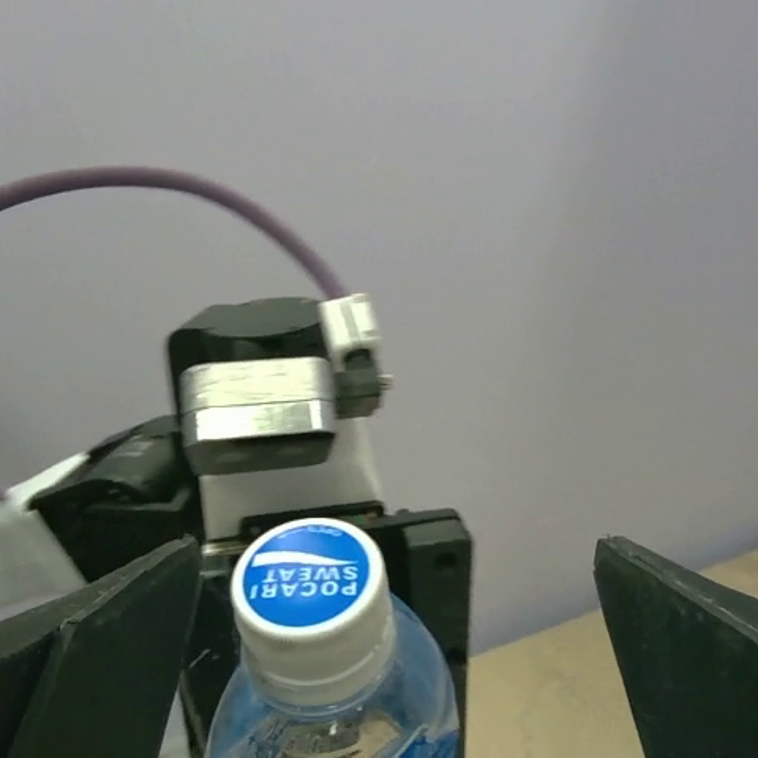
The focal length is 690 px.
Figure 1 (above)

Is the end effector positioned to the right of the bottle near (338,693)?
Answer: yes
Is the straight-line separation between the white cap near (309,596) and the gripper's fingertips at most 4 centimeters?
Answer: yes
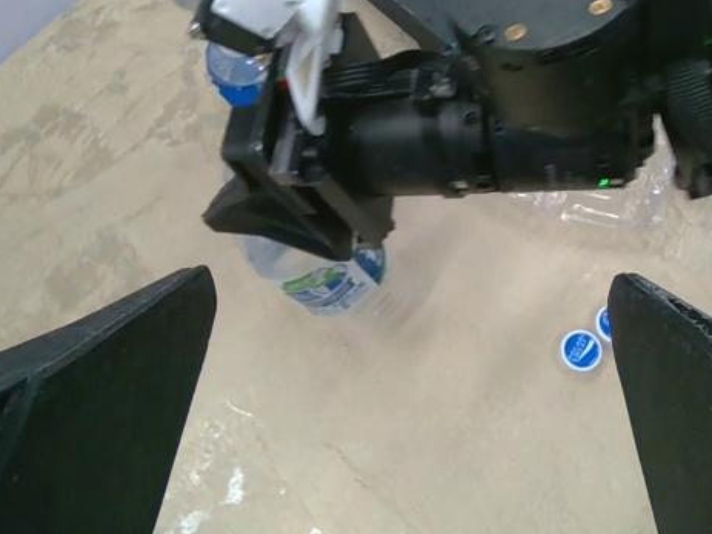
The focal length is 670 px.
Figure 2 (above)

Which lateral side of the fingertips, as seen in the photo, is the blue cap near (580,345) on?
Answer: right
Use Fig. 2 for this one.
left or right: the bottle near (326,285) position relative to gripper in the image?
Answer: left
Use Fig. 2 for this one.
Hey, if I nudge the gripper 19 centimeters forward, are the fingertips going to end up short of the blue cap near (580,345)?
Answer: no
